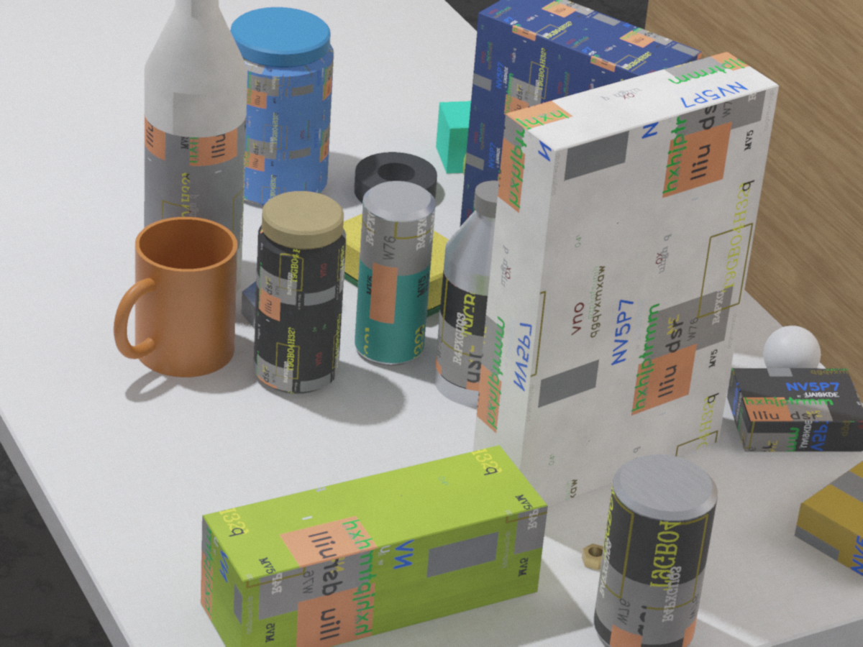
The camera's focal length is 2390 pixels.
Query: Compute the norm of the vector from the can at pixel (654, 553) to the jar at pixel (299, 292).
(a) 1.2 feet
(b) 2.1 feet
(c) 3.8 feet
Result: (a)
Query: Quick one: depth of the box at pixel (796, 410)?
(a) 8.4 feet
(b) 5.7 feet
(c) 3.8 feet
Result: (b)
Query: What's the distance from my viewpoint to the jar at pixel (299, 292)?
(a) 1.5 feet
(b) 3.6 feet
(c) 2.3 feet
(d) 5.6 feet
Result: (d)
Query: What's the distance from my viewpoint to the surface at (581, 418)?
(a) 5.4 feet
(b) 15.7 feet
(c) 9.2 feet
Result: (a)
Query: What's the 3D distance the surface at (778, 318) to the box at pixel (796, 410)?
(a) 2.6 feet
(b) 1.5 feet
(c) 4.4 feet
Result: (a)
